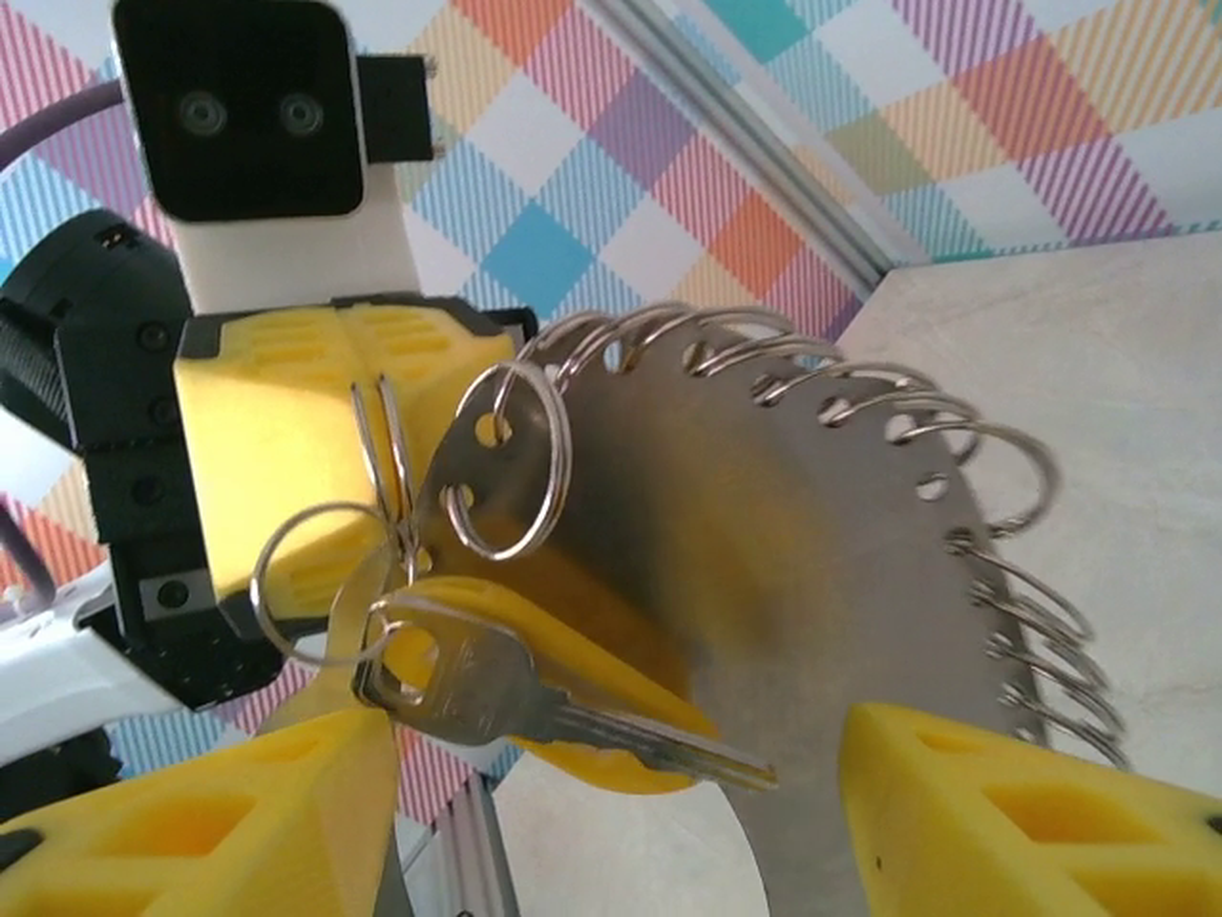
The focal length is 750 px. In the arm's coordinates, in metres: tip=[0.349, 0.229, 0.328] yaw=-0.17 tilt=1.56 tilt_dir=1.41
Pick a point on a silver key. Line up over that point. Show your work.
Silver key: pixel (501, 692)
Where the gripper would land: below the picture
Error right in the picture ≈ -0.007 m
Error up in the picture ≈ 0.005 m
Picture right, in the arm's axes = (cos(yaw), sin(yaw)) = (cos(-0.17), sin(-0.17)) = (0.986, -0.169)
Picture up, in the arm's axes = (-sin(yaw), cos(yaw)) = (0.169, 0.986)
Move = error right * picture right + error up * picture up = -0.007 * (0.986, -0.169) + 0.005 * (0.169, 0.986) = (-0.006, 0.006) m
Goal = tip + move = (0.349, 0.229) + (-0.006, 0.006) = (0.343, 0.235) m
Length of the move = sqrt((-0.006)^2 + 0.006^2) = 0.008 m
Lined up already (within 0.02 m)? 0.008 < 0.02, so yes
